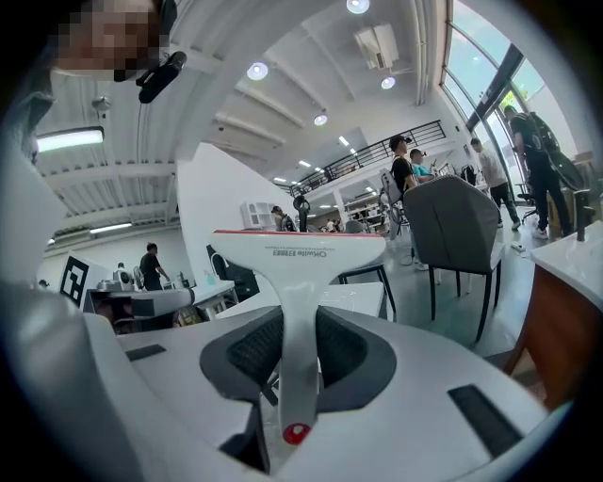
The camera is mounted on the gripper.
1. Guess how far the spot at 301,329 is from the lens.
0.10 m
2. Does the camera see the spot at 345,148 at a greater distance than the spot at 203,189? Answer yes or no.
yes
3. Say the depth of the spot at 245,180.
3.49 m
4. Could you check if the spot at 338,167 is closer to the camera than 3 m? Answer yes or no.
no
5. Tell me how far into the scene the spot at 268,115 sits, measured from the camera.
4.34 m
